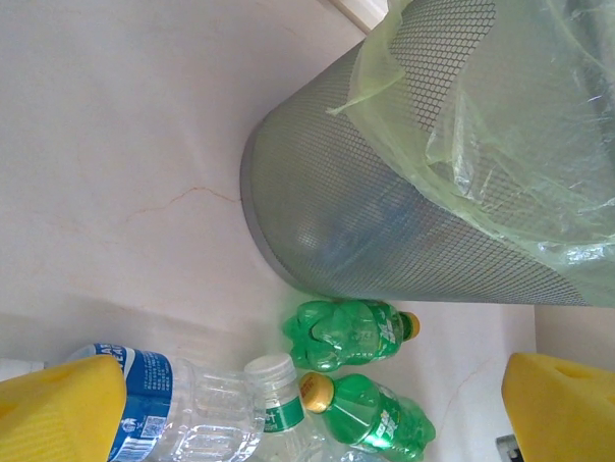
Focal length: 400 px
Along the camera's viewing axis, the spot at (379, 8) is 53 centimeters out.
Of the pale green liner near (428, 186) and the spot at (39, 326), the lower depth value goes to the pale green liner near (428, 186).
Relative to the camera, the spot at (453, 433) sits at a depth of 52 centimeters.
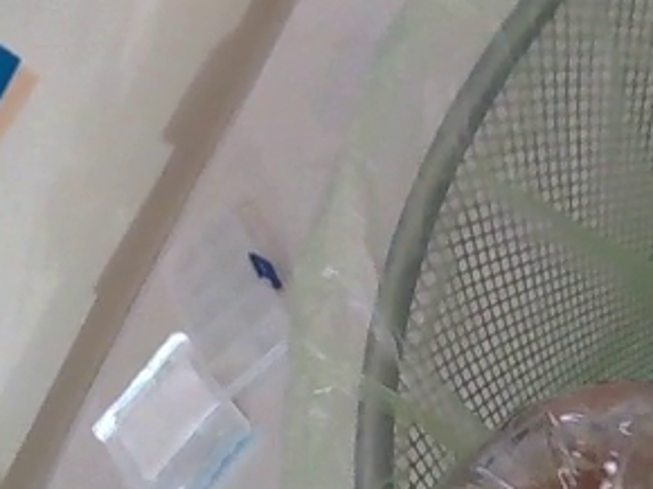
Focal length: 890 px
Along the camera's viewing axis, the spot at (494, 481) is 15 centimeters out.
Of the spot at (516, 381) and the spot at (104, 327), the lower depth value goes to the spot at (516, 381).
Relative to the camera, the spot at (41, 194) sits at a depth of 67 centimeters.
